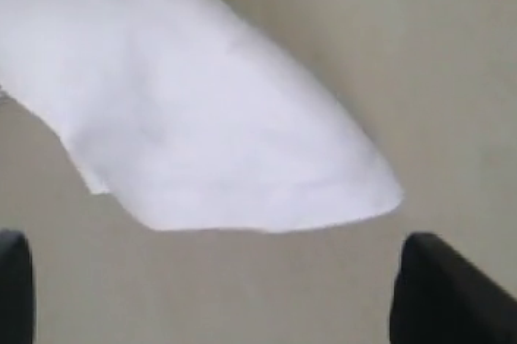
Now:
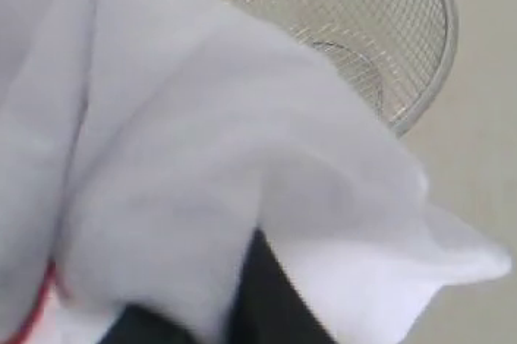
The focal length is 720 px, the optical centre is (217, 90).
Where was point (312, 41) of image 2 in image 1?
out of view
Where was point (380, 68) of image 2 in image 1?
out of view
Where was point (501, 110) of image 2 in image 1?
out of view
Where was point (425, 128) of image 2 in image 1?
out of view
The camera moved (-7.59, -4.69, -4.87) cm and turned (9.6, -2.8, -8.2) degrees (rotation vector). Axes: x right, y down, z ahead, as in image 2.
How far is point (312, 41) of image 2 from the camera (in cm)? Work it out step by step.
Same point in image 1: out of view, so can't triangulate
Depth by eye ≈ 51.0 cm
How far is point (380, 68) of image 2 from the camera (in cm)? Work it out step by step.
Same point in image 1: out of view, so can't triangulate
Depth by eye ≈ 47.5 cm
